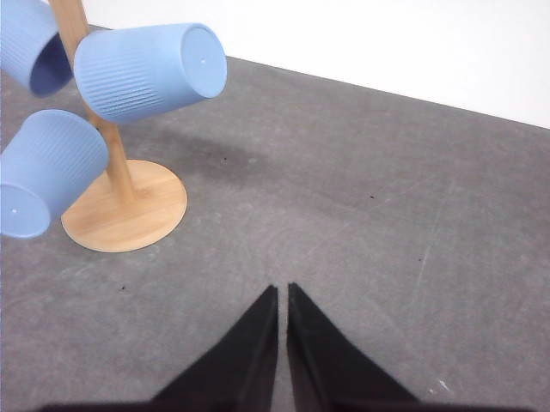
- Find the depth of pixel (122, 21). Report lengths in inches. Tell me briefly.
- That's 31.1 inches.
- is pixel (389, 126) more distant from the lens than pixel (217, 165)
- Yep
- From the camera's point of view, is pixel (213, 257) or pixel (247, 342) farther away? Tell me briefly.
- The more distant is pixel (213, 257).
- Are the camera and pixel (101, 278) more than 32 inches apart?
- Nope
- Estimate the distance between the camera and pixel (187, 318). Report lengths in inches. Tell me briefly.
- It's roughly 16.3 inches from the lens.
